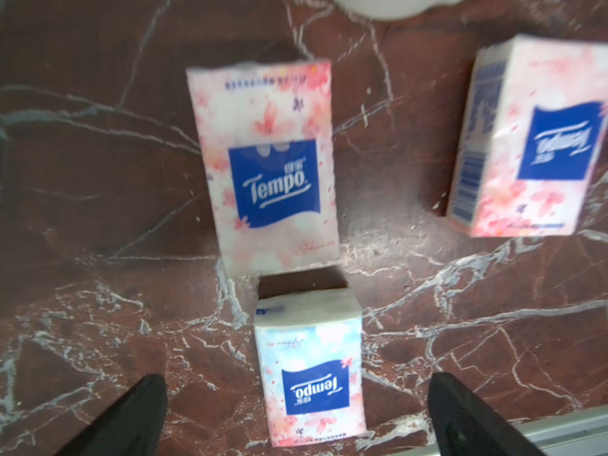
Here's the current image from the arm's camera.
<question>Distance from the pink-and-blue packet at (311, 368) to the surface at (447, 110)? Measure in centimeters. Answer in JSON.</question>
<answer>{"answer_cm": 13.4}</answer>
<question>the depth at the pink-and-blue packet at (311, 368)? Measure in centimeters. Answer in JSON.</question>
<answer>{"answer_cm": 13.5}</answer>
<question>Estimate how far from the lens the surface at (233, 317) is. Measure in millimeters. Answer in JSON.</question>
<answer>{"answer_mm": 155}</answer>
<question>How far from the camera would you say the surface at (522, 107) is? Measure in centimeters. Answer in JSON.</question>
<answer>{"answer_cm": 11.2}</answer>
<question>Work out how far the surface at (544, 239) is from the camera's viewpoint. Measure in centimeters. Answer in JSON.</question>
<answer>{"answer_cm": 16.6}</answer>
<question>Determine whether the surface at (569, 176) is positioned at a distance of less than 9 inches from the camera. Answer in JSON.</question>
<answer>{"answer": true}</answer>
